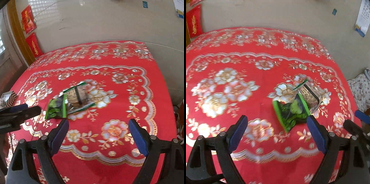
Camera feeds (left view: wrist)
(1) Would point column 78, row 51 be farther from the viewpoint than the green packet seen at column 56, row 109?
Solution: Yep.
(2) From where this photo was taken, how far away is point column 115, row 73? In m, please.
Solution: About 0.254 metres.
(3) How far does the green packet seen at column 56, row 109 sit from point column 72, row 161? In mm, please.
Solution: Best guess: 116 millimetres.
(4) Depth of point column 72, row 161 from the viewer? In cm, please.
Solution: About 12.4 centimetres.
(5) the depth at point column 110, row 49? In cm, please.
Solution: Close to 38.1 centimetres.
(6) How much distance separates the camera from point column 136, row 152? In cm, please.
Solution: Depth: 10.9 centimetres.
